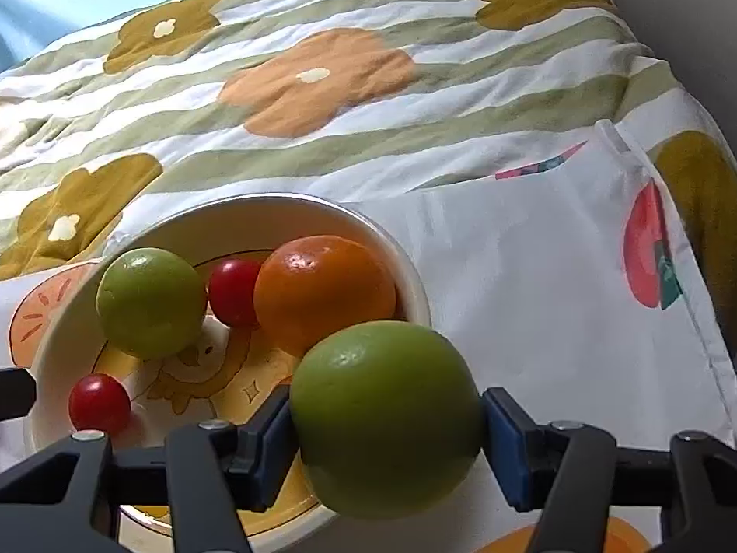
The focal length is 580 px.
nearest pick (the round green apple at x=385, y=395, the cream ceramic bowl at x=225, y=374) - The round green apple.
